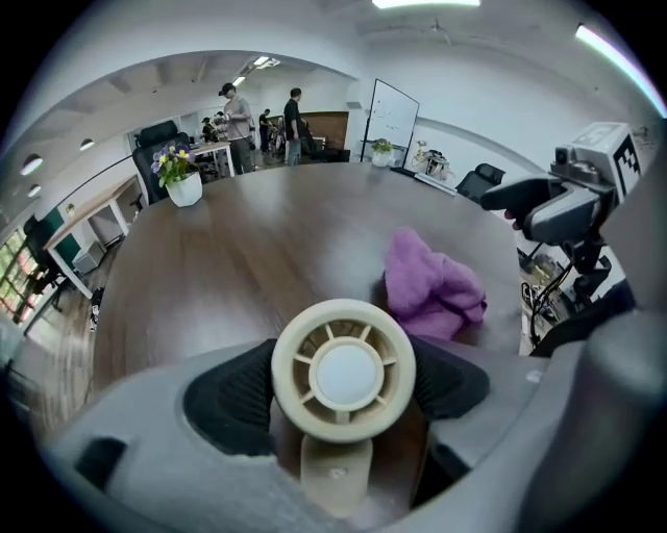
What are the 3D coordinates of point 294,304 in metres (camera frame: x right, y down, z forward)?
(-0.046, 0.043, 0.158)

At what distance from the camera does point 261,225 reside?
0.828 feet

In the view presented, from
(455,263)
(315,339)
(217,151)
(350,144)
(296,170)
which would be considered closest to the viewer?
(315,339)

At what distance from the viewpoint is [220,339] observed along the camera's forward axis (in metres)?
0.120

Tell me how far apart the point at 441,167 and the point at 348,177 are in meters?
2.316

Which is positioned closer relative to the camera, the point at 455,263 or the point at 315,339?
the point at 315,339

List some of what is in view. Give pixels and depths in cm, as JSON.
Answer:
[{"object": "small cream round fan", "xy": [344, 370], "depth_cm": 6.4}]

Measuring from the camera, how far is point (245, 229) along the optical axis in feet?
0.790

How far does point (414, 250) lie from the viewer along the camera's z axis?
150 millimetres

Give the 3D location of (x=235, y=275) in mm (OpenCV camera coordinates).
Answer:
(-128, 15, 174)

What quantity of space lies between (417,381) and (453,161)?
342.6 centimetres

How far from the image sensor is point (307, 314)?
74mm

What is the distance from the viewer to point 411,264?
0.483ft

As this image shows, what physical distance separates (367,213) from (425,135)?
3311mm

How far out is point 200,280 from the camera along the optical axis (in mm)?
161

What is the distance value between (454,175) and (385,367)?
134.74 inches

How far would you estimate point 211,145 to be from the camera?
1.774 m

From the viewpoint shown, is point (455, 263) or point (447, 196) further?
point (447, 196)
